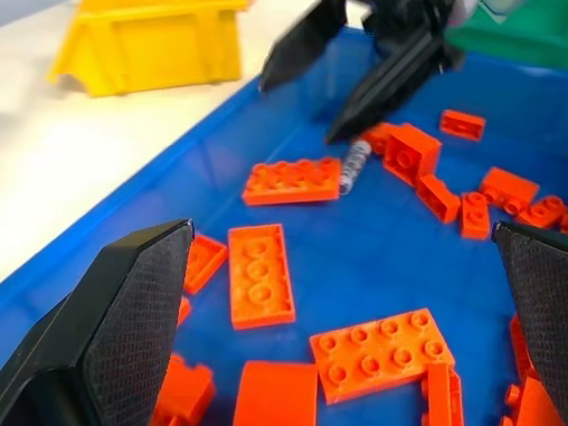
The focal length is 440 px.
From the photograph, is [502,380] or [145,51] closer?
[502,380]

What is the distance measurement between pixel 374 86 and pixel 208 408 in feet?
0.549

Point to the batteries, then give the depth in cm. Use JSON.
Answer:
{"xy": [352, 166], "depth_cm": 29.1}

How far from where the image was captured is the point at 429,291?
9.04 inches

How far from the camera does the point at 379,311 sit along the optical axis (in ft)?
0.733

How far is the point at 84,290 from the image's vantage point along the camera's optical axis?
0.225 ft

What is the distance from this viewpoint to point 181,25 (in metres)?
0.366

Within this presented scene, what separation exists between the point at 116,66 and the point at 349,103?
0.828 ft

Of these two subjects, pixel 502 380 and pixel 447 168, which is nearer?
pixel 502 380

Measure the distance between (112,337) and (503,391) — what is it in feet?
0.610

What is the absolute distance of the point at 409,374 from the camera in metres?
0.191

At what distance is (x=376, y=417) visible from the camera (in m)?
0.188

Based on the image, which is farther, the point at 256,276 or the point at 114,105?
the point at 114,105

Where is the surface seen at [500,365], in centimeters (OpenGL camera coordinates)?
(10.0, -7.1, -19.9)

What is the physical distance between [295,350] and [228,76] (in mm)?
282

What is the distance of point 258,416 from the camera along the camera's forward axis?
0.542ft

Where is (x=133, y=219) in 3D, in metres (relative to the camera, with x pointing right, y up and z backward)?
(-0.074, -0.003, -0.220)

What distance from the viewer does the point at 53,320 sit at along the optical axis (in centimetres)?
6.4
